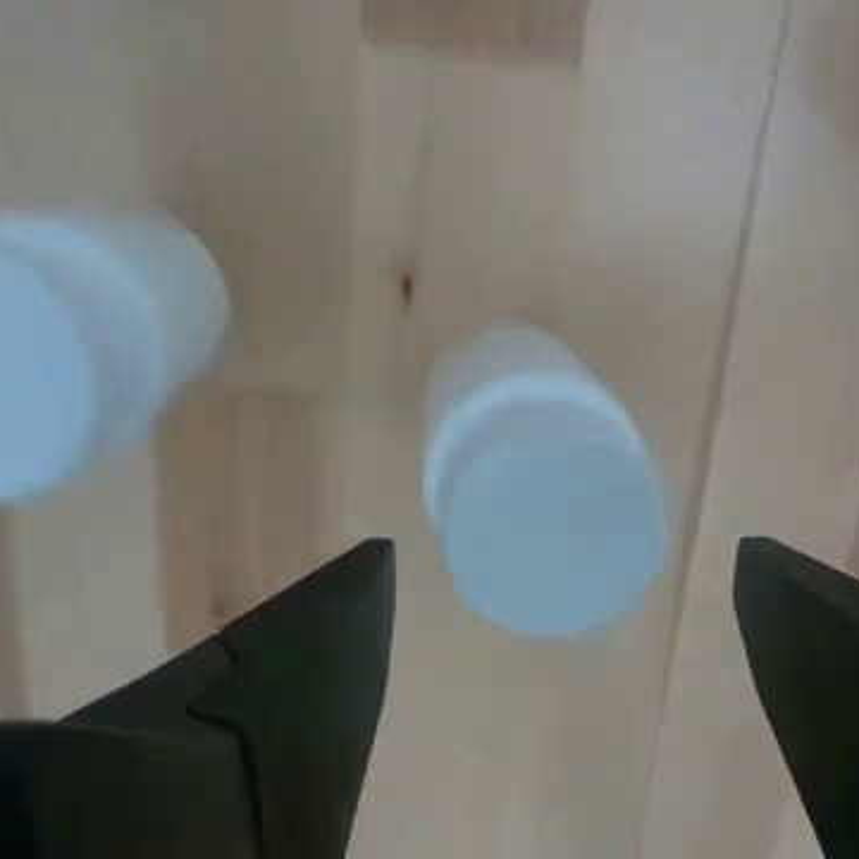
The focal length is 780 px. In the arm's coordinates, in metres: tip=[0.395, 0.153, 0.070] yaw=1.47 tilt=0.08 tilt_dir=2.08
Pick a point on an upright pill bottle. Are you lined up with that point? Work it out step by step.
Upright pill bottle: at (542, 487)
Going straight down, the gripper lands at: (560, 537)
Offset right in the image ≈ -0.003 m
Offset up in the image ≈ 0.008 m
Image right, in the arm's axes = (cos(yaw), sin(yaw)) = (cos(1.47), sin(1.47)) = (0.101, 0.995)
Image up, in the arm's axes = (-sin(yaw), cos(yaw)) = (-0.995, 0.101)
Move = offset right * image right + offset up * image up = -0.003 * (0.101, 0.995) + 0.008 * (-0.995, 0.101) = (-0.008, -0.002) m
Goal = tip + move = (0.395, 0.153) + (-0.008, -0.002) = (0.387, 0.151) m
Distance to move = sqrt((-0.008)^2 + (-0.002)^2) = 0.008 m
Lined up (within 0.02 m)? 0.008 < 0.02, so yes
